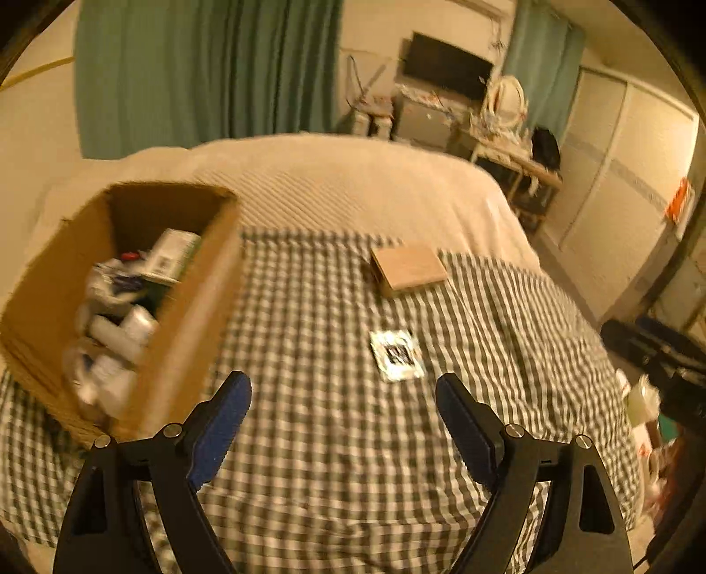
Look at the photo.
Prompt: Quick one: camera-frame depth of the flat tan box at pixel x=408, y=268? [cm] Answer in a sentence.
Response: It's roughly 37.8 cm from the lens.

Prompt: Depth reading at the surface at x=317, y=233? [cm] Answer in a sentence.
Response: It's about 41.7 cm away.

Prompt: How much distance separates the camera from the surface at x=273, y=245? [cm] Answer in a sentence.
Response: It's about 40.9 cm away.

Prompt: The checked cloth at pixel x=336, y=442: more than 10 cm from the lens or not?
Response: Yep

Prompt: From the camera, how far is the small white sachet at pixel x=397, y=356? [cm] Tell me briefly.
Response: 32.2 cm, roughly.

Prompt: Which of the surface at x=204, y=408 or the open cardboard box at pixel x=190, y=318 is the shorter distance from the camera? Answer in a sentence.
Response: It looks like the surface at x=204, y=408 is nearer.

